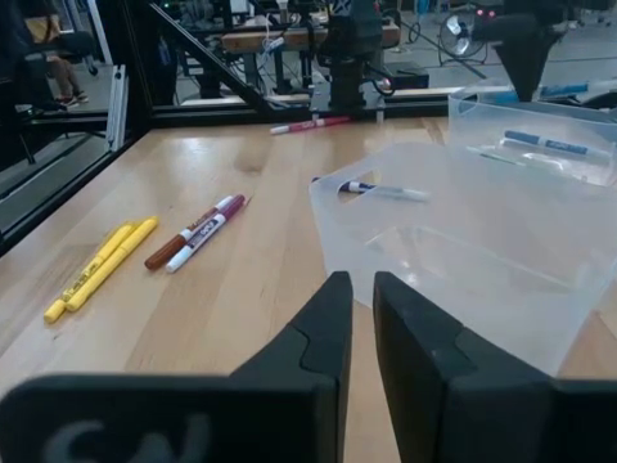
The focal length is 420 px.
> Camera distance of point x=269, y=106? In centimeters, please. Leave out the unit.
72.1
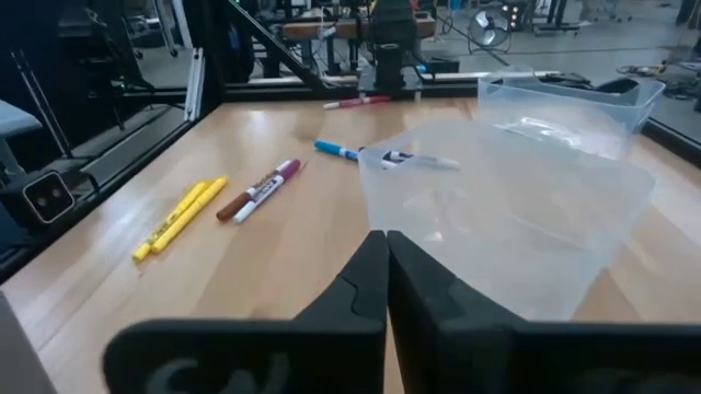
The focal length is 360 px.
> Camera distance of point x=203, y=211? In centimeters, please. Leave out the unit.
39.2
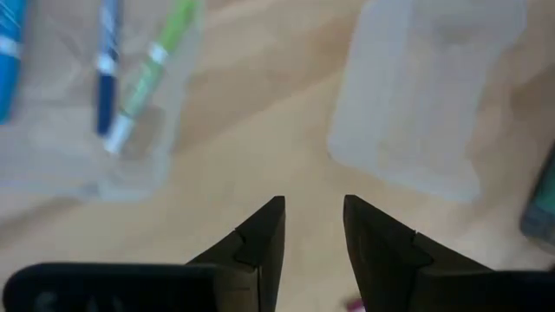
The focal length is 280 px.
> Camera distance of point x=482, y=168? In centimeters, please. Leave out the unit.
39.7
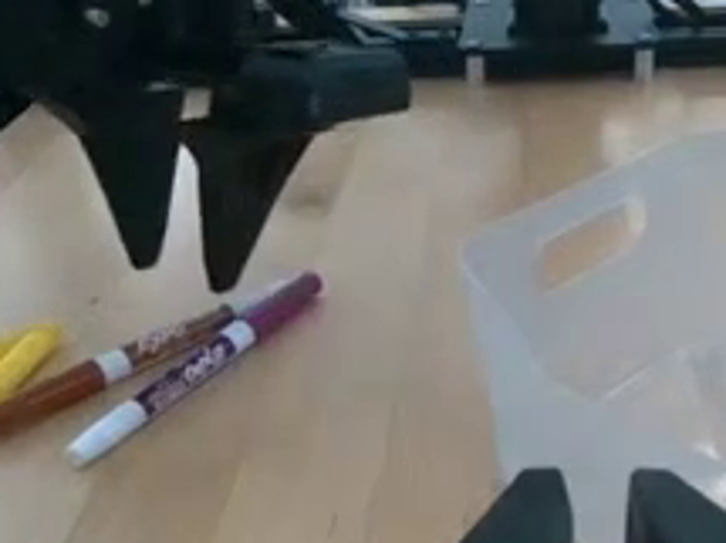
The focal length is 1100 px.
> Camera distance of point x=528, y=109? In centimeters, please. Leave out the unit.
68.5
